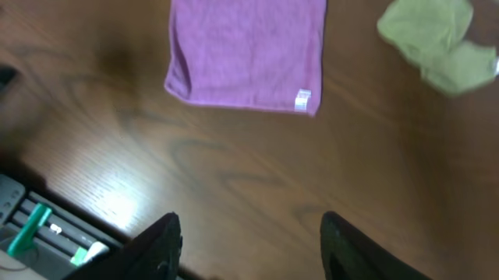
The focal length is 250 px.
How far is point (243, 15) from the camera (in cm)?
45.1
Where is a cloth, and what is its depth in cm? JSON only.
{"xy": [246, 42], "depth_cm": 44.6}
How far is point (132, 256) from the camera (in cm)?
6.2
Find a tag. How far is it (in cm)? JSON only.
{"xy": [304, 94], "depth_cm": 44.3}
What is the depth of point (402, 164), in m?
0.45
